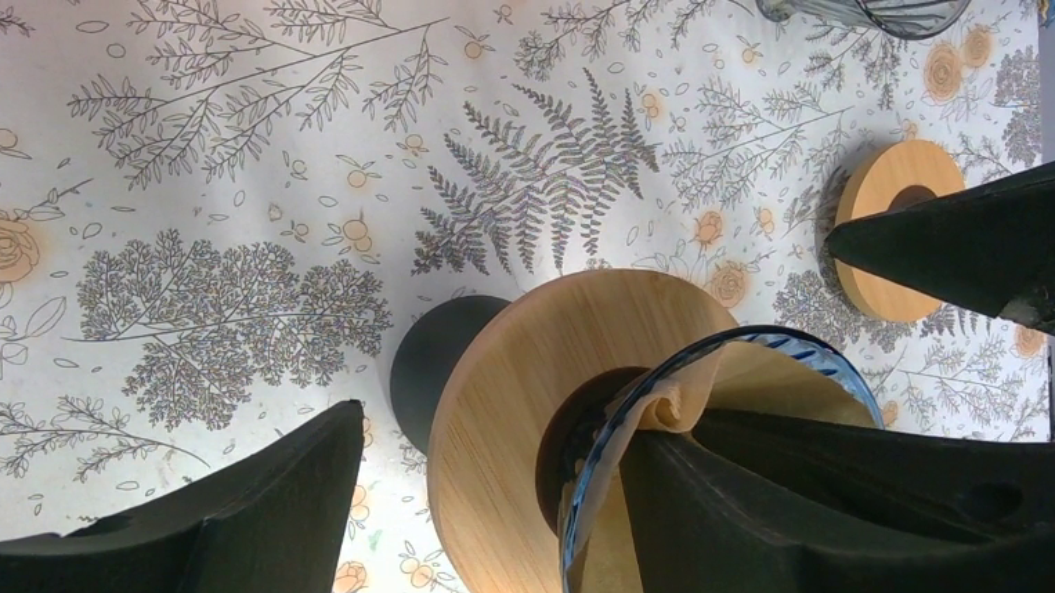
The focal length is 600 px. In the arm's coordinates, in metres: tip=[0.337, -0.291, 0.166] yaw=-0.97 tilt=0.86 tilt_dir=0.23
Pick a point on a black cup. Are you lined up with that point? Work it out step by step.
Black cup: pixel (436, 360)
Spot straight below the gripper: (471, 402)
Error right in the image ≈ 0.025 m (measured in the arm's xy plane; from this camera angle, the point appears left of the landing spot)
Error up in the image ≈ -0.004 m
Image right, in the arm's axes = (cos(yaw), sin(yaw)) = (cos(-0.97), sin(-0.97)) = (0.565, -0.825)
Image up, in the arm's axes = (-sin(yaw), cos(yaw)) = (0.825, 0.565)
Move = error right × image right + error up × image up = 0.025 × (0.565, -0.825) + (-0.004) × (0.825, 0.565) = (0.011, -0.023) m
Target = tip + move = (0.337, -0.291) + (0.011, -0.023) = (0.348, -0.314) m
Length of the move = √(0.011² + (-0.023)²) = 0.025 m
Lined up (within 0.02 m)? 0.025 ≥ 0.02, so no
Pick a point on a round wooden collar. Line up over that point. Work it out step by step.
Round wooden collar: pixel (519, 429)
Spot straight below the gripper: (471, 402)
Error right in the image ≈ 0.015 m
Error up in the image ≈ -0.009 m
Image right, in the arm's axes = (cos(yaw), sin(yaw)) = (cos(-0.97), sin(-0.97)) = (0.565, -0.825)
Image up, in the arm's axes = (-sin(yaw), cos(yaw)) = (0.825, 0.565)
Move = error right × image right + error up × image up = 0.015 × (0.565, -0.825) + (-0.009) × (0.825, 0.565) = (0.001, -0.017) m
Target = tip + move = (0.337, -0.291) + (0.001, -0.017) = (0.338, -0.308) m
Length of the move = √(0.001² + (-0.017)²) = 0.017 m
Lined up before the move (within 0.02 m)? 0.017 < 0.02, so yes
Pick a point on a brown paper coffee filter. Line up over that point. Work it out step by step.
Brown paper coffee filter: pixel (664, 408)
Spot straight below the gripper: (471, 402)
Error right in the image ≈ 0.022 m
Error up in the image ≈ 0.008 m
Image right, in the arm's axes = (cos(yaw), sin(yaw)) = (cos(-0.97), sin(-0.97)) = (0.565, -0.825)
Image up, in the arm's axes = (-sin(yaw), cos(yaw)) = (0.825, 0.565)
Move = error right × image right + error up × image up = 0.022 × (0.565, -0.825) + 0.008 × (0.825, 0.565) = (0.019, -0.014) m
Target = tip + move = (0.337, -0.291) + (0.019, -0.014) = (0.356, -0.305) m
Length of the move = √(0.019² + (-0.014)²) = 0.024 m
Lined up before the move (within 0.02 m)? 0.024 ≥ 0.02, so no
